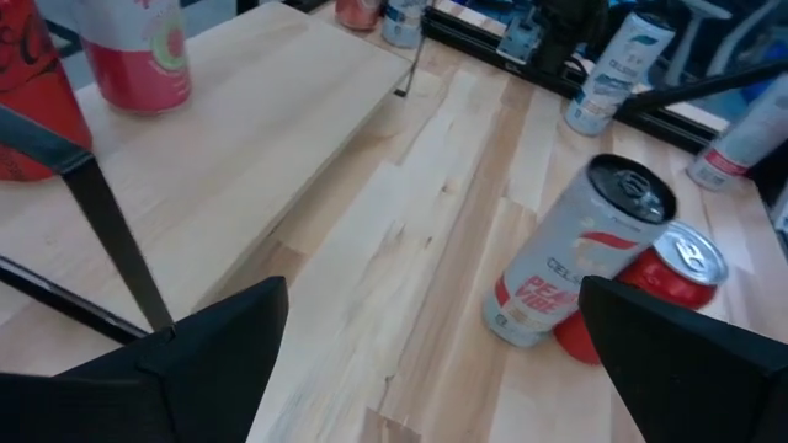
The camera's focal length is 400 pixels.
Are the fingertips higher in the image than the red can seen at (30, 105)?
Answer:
no
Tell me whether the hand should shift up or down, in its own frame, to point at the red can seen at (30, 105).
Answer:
up
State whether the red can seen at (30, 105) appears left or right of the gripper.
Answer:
left
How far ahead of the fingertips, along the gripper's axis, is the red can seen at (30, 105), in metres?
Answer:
0.132
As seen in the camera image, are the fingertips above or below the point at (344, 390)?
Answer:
above
